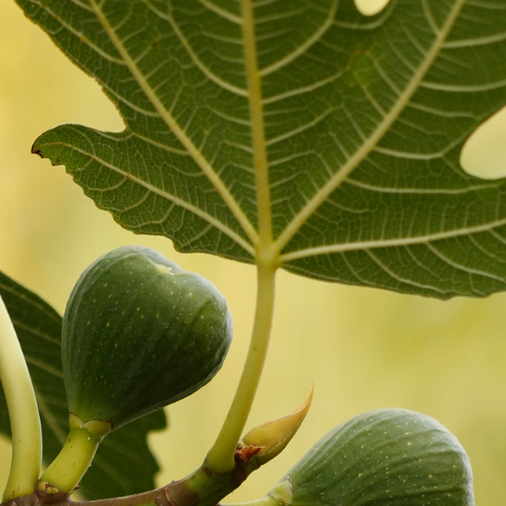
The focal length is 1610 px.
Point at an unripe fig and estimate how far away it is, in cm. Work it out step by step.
Position in the image: (383, 498)
Endpoints: (272, 491), (475, 502)
Apparent size = sqrt((475 - 272)^2 + (502 - 491)^2) = 203 px
Physical size ≈ 4.0 cm
Depth = focal length * physical size / apparent size = 1610 * 4.0 / 203 = 31.7 cm
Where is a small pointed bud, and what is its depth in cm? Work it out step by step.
Position in the image: (272, 436)
Endpoints: (244, 458), (312, 400)
Apparent size = sqrt((312 - 244)^2 + (458 - 400)^2) = 89 px
Physical size ≈ 1.7 cm
Depth = focal length * physical size / apparent size = 1610 * 1.7 / 89 = 30.8 cm
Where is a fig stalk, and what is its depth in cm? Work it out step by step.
Position in the image: (75, 455)
Endpoints: (49, 492), (98, 421)
Apparent size = sqrt((98 - 49)^2 + (492 - 421)^2) = 86 px
Physical size ≈ 1.7 cm
Depth = focal length * physical size / apparent size = 1610 * 1.7 / 86 = 31.8 cm
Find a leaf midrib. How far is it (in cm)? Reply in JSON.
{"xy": [129, 58], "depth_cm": 32.8}
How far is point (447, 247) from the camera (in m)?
0.343
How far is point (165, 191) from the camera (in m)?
0.341
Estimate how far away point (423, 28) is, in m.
0.321
